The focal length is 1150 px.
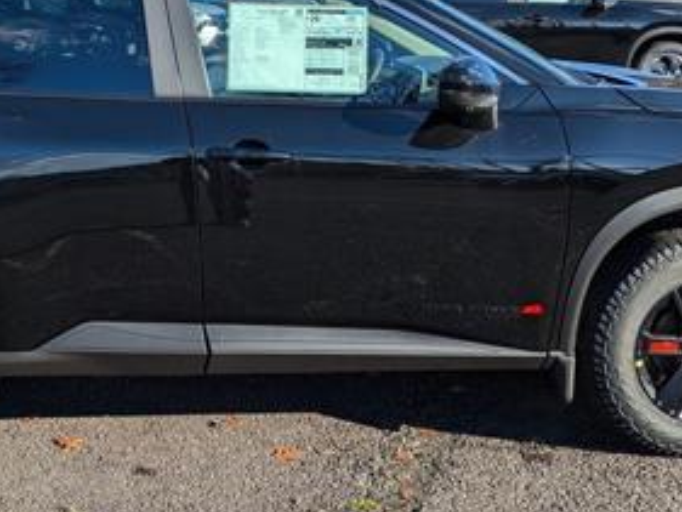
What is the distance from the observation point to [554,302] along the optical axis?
3.84m

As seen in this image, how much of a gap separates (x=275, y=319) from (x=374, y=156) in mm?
616

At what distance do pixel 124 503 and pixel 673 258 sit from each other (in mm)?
1925

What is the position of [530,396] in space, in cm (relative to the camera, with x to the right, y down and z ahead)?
(72, 54, 458)

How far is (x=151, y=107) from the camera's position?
3620mm

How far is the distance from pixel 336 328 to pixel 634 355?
3.24 ft

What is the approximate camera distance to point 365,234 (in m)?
3.70

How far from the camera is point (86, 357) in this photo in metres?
3.70

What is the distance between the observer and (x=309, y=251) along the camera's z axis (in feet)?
12.1

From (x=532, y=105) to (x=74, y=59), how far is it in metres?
1.50

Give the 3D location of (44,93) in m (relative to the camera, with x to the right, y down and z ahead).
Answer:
(-0.95, -0.52, 3.62)

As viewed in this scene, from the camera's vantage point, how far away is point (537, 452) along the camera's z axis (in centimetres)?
406

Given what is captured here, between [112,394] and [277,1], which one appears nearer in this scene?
[277,1]

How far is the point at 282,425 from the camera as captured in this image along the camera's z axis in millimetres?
4251

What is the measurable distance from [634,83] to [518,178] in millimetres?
833

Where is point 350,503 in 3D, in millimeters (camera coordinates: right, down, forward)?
(26, 775, 3675)

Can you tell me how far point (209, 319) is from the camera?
3.72 m

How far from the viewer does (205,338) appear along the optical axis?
372 cm

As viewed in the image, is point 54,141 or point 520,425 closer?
point 54,141

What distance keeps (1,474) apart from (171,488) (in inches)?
23.4
